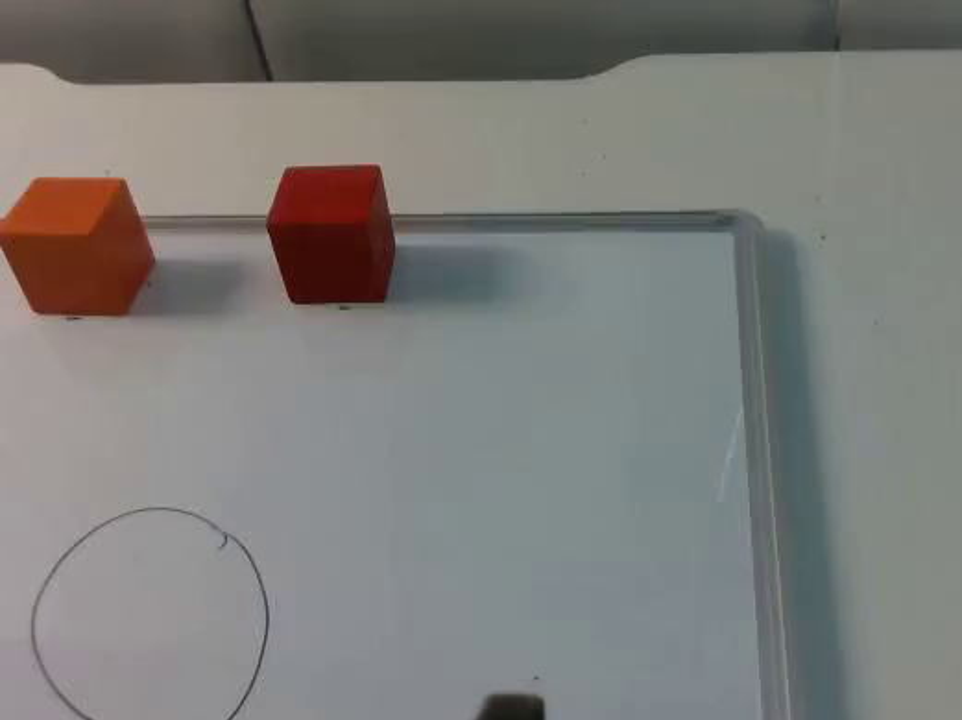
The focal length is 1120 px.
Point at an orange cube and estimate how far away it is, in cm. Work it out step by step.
Position in the image: (76, 244)
Edge pixels: (77, 180), (77, 314)
Size in the image = 314 - 180 = 134 px
Physical size ~ 6.6 cm
Distance = focal length * physical size / size in the image = 1120 * 6.6 / 134 = 55.2 cm
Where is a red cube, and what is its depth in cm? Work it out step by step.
Position in the image: (329, 226)
Edge pixels: (328, 166), (332, 301)
Size in the image = sqrt((332 - 328)**2 + (301 - 166)**2) = 135 px
Physical size ~ 6.6 cm
Distance = focal length * physical size / size in the image = 1120 * 6.6 / 135 = 54.8 cm
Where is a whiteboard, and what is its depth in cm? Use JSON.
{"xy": [477, 480], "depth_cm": 49.0}
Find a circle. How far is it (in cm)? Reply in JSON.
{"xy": [150, 626], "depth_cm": 44.9}
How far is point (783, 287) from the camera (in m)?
0.57
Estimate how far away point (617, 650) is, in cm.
43.2
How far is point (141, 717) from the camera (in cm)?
42.3
